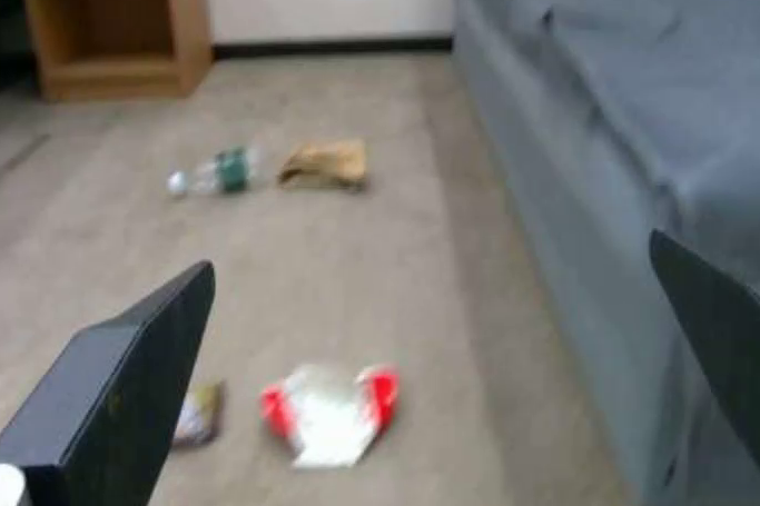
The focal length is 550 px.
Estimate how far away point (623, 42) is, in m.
0.639
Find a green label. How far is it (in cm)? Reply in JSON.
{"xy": [216, 172], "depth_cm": 109.8}
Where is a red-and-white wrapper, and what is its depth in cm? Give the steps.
Location: (333, 408)
Edges: (264, 417), (392, 417)
Apparent span = 392 - 264 = 128 px
Actual span ~ 14.6 cm
Distance from the camera = focal length * actual span / apparent span = 550 * 14.6 / 128 = 62.7 cm
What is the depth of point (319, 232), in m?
0.985
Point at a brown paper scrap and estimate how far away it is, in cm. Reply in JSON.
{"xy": [326, 164], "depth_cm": 111.2}
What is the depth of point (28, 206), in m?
1.084
